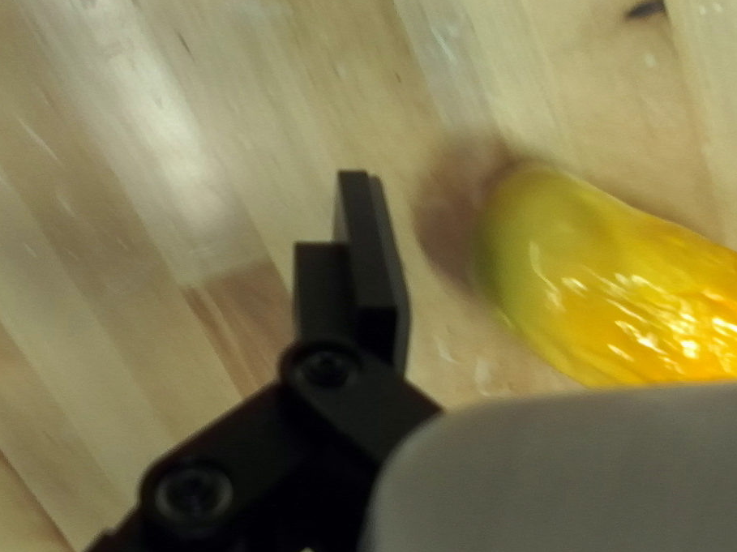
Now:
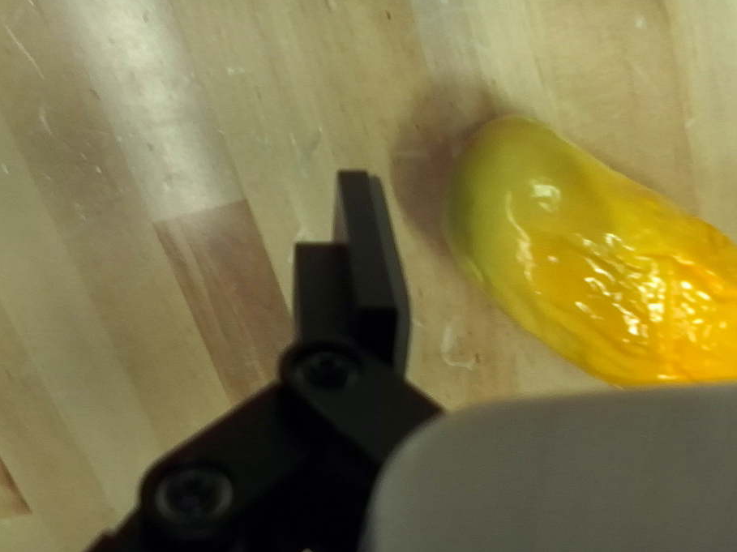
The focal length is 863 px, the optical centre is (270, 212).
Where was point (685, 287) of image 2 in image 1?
[717, 322]
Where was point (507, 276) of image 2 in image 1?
[538, 323]
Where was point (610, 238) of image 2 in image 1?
[637, 281]
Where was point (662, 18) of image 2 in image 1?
[671, 54]
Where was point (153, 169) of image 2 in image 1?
[177, 239]
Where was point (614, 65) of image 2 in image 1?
[626, 103]
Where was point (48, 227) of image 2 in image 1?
[78, 301]
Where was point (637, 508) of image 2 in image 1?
on the gripper
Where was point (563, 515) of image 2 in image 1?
on the gripper
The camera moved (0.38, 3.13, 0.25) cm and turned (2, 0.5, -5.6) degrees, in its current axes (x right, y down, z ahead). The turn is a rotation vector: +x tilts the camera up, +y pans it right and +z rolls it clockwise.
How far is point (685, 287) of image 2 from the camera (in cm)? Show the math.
Same point in image 1: (717, 322)
Lens distortion: small
With the camera's turn undone = (717, 322) rotated by (-2, -0.5, 5.6) degrees = (696, 395)
Disparity in y = 395 - 287 = 108 px
Pixels from centre = 395 - 212 = 183 px
Depth = (focal length · move down - pixels from centre · move ahead) / disparity = (863 · 3.13 - 183 · 0.25) / 108 = (2701.19 - 45.75) / 108 = 2655.44 / 108 = 24.6 cm
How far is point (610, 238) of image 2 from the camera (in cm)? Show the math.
Same point in image 1: (637, 281)
Lens distortion: small
With the camera's turn undone = (637, 281) rotated by (-2, -0.5, 5.6) degrees = (620, 346)
Disparity in y = 346 - 238 = 108 px
Pixels from centre = 346 - 212 = 134 px
Depth = (focal length · move down - pixels from centre · move ahead) / disparity = (863 · 3.13 - 134 · 0.25) / 108 = (2701.19 - 33.5) / 108 = 2667.69 / 108 = 24.7 cm
